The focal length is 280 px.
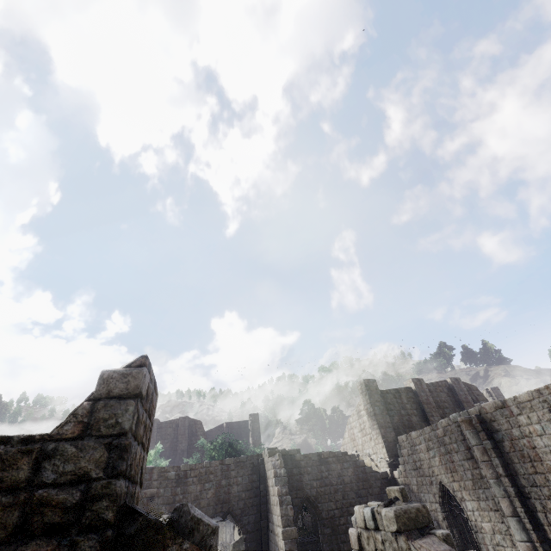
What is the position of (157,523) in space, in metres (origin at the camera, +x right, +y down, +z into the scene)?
(-1.15, 2.42, 2.69)

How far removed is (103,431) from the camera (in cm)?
282

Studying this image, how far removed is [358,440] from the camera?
25.6 m

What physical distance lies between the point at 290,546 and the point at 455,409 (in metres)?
19.9

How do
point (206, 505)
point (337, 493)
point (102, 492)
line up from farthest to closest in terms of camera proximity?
point (337, 493)
point (206, 505)
point (102, 492)

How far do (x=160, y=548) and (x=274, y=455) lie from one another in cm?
1707

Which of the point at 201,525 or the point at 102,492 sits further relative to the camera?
the point at 201,525

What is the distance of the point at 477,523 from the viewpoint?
13906 millimetres

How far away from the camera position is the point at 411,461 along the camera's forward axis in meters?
18.5

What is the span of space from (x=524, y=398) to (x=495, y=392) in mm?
27012

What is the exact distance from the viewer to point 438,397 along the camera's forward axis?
1011 inches

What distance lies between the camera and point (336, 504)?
1894cm

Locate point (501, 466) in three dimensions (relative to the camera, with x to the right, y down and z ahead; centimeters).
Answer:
(1031, 870, 1256)

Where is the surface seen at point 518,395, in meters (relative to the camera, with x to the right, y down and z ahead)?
(10.81, 5.34, 12.25)

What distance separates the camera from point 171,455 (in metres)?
37.1

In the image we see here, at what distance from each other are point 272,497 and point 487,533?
10.8 metres

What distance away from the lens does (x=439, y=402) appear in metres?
25.4

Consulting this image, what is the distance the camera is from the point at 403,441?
19359 mm

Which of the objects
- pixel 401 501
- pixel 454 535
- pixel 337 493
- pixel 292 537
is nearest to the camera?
pixel 401 501

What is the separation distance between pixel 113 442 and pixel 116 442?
0.04 metres

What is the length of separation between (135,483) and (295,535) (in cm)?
1488

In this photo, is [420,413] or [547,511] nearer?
[547,511]
